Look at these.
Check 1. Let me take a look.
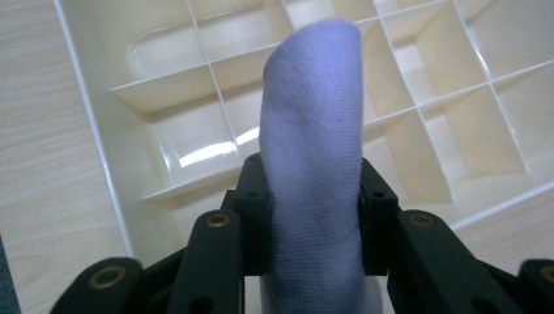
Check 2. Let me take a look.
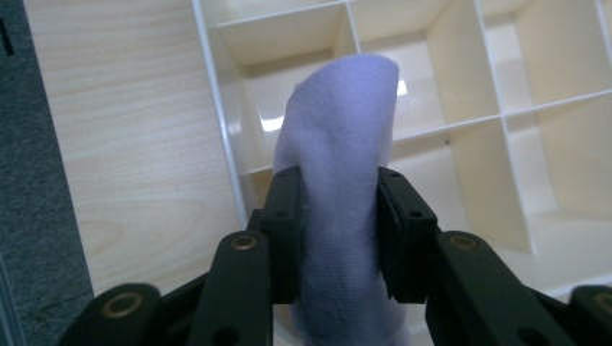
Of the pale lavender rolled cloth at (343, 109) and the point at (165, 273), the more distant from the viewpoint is the point at (165, 273).
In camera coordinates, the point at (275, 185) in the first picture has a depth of 84 mm.
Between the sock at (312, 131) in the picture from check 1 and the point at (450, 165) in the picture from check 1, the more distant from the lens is the point at (450, 165) in the picture from check 1.
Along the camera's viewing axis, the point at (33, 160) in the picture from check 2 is 771 mm out.
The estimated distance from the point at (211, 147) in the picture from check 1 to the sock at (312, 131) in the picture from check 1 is 137 mm.
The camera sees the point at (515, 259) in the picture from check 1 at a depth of 226 mm.
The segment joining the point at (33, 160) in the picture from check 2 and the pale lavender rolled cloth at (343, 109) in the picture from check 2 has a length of 973 mm.
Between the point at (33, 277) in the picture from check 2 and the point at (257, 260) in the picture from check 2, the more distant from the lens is the point at (33, 277) in the picture from check 2.
